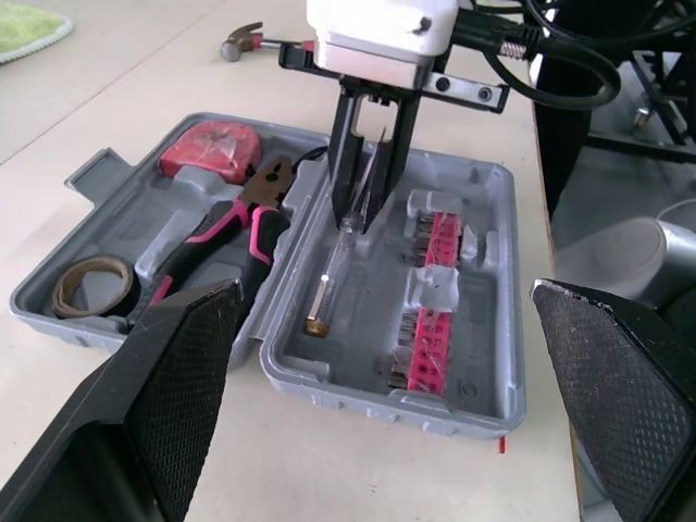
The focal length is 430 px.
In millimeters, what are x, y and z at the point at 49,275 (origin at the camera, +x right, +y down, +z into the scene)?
(-154, 9, 220)

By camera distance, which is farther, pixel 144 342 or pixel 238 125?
pixel 238 125

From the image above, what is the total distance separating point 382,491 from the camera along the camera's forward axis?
17.7 cm

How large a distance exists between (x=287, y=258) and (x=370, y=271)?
0.157ft

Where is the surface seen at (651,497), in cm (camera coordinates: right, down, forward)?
(4.5, 3.5, 6.2)

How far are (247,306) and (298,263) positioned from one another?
1.40 inches

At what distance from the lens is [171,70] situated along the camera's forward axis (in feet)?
1.38

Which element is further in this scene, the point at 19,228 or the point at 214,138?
the point at 214,138

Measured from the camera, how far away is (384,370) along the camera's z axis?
21.0cm

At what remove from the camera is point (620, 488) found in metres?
0.07

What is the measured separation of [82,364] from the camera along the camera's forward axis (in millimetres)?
203

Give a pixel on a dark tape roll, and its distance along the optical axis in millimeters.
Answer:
[91,285], 227 millimeters

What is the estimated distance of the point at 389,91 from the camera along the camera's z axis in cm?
19.6

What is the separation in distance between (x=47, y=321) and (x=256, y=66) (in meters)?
0.33

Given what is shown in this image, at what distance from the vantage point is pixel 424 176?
30.9cm

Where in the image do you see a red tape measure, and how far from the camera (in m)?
(212,149), 0.296 m

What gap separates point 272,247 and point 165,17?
41.8 centimetres

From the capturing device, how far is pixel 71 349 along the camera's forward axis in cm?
20.8
